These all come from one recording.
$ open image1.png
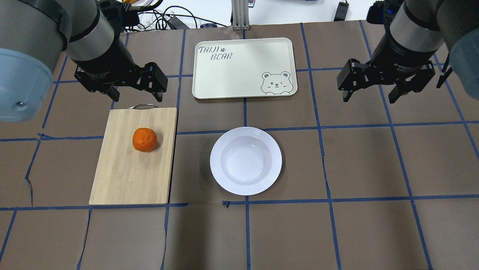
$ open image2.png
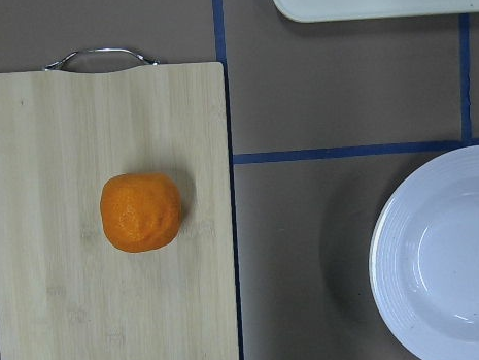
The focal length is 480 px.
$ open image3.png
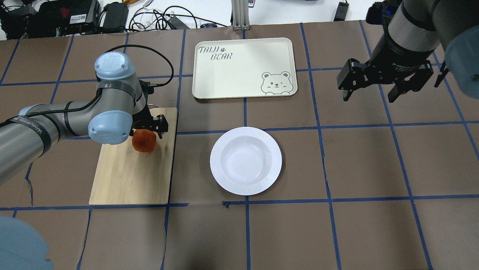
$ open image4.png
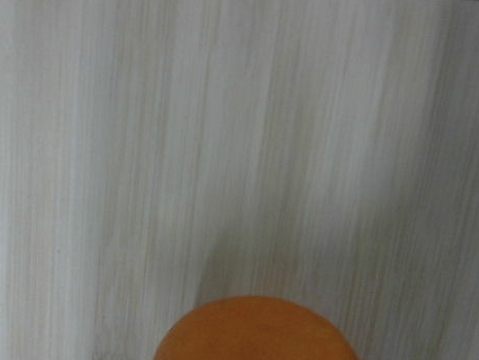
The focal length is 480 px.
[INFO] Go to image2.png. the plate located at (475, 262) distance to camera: 480 mm
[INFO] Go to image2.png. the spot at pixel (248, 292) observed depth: 486 mm
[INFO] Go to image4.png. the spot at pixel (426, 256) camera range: 159 mm
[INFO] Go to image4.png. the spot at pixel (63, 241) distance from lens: 180 mm
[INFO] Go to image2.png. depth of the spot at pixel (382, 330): 488 mm
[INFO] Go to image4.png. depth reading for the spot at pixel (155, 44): 161 mm
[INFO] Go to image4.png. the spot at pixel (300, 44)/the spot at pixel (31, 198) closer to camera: The spot at pixel (300, 44)
